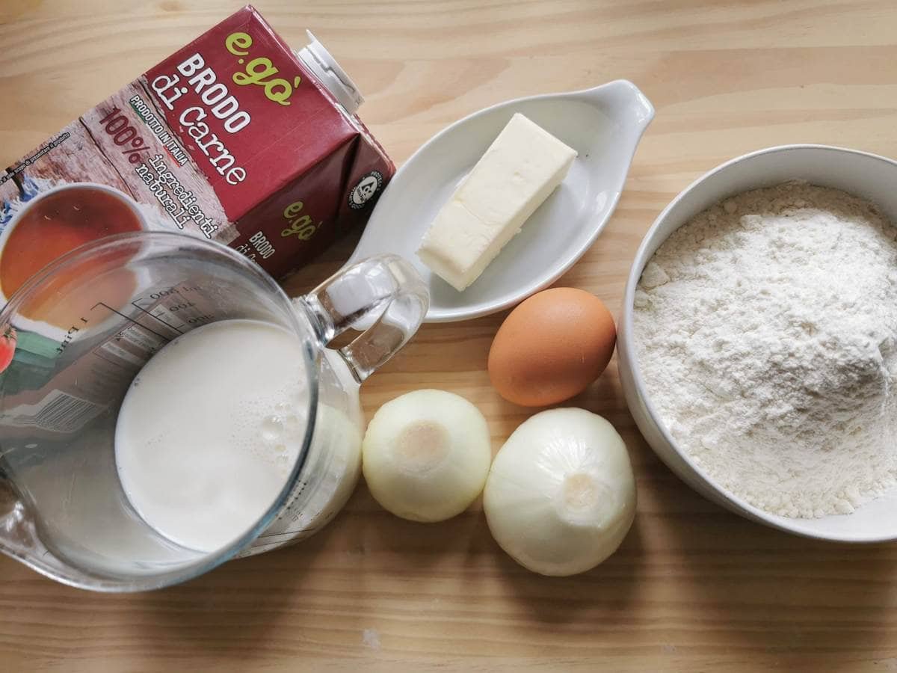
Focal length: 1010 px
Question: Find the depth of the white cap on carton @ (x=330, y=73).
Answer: around 42.2 centimetres

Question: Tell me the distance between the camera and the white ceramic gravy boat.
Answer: around 46.9 centimetres

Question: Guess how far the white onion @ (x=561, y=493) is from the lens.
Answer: around 39.6 centimetres

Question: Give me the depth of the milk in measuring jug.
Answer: around 39.7 centimetres

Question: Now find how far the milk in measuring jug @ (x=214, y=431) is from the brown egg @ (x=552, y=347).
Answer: around 13.9 centimetres

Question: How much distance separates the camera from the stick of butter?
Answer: around 44.2 centimetres

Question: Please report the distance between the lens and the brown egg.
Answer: around 41.2 centimetres

